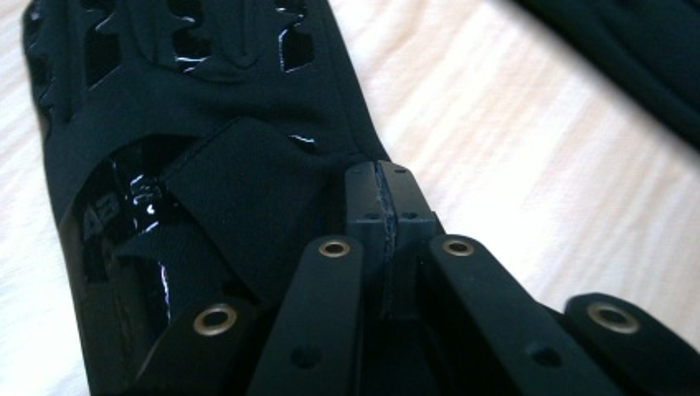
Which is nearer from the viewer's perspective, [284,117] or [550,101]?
[284,117]

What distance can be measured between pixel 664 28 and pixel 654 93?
2.5cm

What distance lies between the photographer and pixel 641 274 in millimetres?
119

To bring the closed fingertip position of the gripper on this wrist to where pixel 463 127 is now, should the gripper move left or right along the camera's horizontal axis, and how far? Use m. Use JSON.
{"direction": "right", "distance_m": 0.031}

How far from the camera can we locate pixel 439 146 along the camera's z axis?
0.413 feet

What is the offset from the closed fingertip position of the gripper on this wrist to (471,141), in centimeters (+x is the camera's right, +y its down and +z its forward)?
(3.3, -2.7, 1.6)

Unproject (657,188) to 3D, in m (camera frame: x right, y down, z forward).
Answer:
(0.115, -0.003, 0.131)

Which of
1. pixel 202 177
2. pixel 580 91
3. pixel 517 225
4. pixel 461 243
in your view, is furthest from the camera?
pixel 580 91

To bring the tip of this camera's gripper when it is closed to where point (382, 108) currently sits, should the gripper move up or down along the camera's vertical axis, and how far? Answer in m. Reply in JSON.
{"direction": "up", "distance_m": 0.038}

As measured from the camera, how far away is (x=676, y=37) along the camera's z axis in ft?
0.46

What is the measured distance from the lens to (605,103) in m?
0.14

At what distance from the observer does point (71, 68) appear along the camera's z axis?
99mm

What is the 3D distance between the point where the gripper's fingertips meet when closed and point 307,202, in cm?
2.6

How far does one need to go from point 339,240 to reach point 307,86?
0.06 metres

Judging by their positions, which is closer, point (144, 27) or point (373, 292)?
point (373, 292)

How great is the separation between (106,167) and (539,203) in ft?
0.43

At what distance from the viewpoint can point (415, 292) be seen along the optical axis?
0.08 meters

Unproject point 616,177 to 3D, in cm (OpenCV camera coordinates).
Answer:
(9.9, -0.7, 13.1)

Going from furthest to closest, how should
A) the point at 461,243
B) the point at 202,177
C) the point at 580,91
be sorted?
the point at 580,91 → the point at 202,177 → the point at 461,243

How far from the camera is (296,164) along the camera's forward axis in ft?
0.34

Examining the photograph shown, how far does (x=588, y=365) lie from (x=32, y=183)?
0.424 feet

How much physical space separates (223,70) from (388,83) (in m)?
0.06

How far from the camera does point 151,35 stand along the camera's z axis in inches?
4.09

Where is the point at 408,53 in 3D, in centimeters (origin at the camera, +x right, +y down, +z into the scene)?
(2.3, -5.6, 13.8)

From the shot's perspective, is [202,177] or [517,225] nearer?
[202,177]

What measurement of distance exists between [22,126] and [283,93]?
71mm

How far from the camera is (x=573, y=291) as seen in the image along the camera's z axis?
11.4 centimetres
